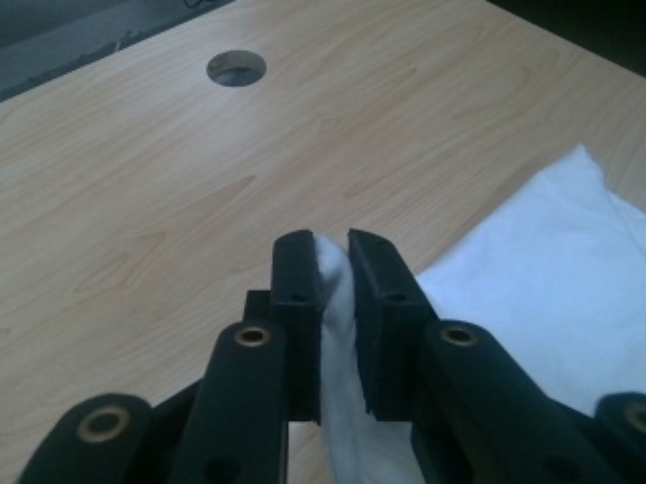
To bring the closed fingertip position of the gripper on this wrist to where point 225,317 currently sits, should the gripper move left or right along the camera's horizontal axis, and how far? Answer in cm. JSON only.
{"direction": "left", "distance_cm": 5.4}

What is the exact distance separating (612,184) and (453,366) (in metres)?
0.312

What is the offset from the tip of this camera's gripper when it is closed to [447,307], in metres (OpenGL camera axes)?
(0.066, -0.028, -0.126)

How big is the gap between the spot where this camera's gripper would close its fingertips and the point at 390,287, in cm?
3.3

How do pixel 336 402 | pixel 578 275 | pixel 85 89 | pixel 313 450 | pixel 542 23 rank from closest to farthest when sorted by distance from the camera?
pixel 336 402
pixel 313 450
pixel 578 275
pixel 85 89
pixel 542 23

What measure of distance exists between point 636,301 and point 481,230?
0.275 ft

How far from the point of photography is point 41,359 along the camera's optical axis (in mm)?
216

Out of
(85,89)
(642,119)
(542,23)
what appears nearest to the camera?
(85,89)

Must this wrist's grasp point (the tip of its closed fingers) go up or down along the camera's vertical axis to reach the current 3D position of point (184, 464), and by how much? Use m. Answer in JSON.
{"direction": "down", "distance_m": 0.018}

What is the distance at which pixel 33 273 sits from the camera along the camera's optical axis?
24.3cm

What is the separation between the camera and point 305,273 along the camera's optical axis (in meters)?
0.090

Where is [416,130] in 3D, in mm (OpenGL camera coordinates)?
(69, 83, -332)

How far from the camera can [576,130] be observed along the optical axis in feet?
1.127

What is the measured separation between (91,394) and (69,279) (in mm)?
71

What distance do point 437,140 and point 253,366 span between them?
29.3 cm

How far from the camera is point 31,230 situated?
0.258 meters

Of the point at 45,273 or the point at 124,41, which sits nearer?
the point at 45,273

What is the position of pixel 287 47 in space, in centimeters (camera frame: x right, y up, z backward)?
(-3.1, 16.9, -37.7)

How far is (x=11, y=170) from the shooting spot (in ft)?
0.927

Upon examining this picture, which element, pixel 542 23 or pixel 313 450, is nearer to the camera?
pixel 313 450

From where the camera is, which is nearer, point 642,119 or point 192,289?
point 192,289

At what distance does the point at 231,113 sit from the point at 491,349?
29.7cm

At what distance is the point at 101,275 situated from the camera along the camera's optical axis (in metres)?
0.246

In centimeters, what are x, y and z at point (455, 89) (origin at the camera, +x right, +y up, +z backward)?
(10.5, 12.2, -36.0)

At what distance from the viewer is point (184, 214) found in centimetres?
27.4

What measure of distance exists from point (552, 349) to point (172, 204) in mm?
230

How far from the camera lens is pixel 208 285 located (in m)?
0.248
